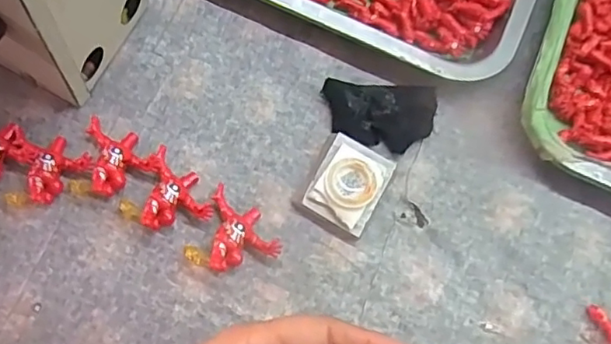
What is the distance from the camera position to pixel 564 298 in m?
0.351

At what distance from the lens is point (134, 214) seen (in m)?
0.320

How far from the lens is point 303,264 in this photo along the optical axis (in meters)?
0.335

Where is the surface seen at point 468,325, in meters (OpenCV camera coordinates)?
(0.088, 0.084, 0.339)

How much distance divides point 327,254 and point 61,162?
161 mm

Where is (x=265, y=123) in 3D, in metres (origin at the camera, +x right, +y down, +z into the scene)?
(-0.025, -0.030, 0.356)

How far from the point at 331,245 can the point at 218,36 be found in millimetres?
148

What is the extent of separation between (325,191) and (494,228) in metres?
0.102

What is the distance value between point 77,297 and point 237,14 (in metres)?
0.200

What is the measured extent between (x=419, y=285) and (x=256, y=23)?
187 millimetres

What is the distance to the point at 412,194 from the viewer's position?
0.355 meters

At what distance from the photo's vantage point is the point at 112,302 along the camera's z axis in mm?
312

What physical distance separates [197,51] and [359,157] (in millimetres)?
121

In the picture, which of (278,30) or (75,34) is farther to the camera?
(278,30)

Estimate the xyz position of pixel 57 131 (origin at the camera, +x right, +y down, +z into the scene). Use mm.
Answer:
(-149, -25, 334)

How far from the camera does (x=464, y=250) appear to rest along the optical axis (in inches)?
13.81

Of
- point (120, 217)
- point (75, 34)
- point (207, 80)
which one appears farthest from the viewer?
point (207, 80)

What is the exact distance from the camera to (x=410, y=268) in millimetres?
343

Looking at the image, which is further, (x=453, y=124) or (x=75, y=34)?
(x=453, y=124)

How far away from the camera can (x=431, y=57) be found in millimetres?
362

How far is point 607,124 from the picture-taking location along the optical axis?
14.68 inches

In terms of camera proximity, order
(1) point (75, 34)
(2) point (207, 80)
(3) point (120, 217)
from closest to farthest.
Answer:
(1) point (75, 34) < (3) point (120, 217) < (2) point (207, 80)

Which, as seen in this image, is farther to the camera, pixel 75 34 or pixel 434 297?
pixel 434 297
